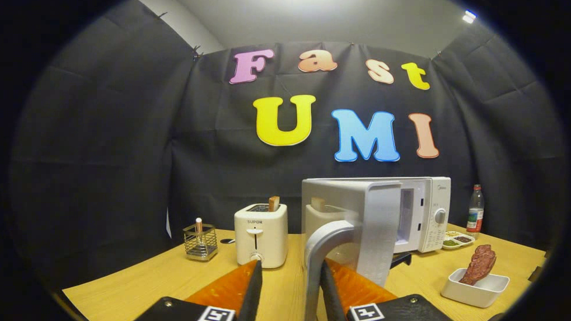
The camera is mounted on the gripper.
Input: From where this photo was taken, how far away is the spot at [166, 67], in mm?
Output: It's roughly 828 mm from the lens.
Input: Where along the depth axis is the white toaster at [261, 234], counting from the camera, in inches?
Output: Around 15.7 in.
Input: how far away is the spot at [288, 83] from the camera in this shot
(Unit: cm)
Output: Close to 98.1 cm.
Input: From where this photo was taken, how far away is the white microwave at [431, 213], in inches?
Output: Maybe 14.0 in.
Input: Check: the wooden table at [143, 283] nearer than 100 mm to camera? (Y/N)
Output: N.
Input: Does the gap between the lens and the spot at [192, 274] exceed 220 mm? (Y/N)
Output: Y.
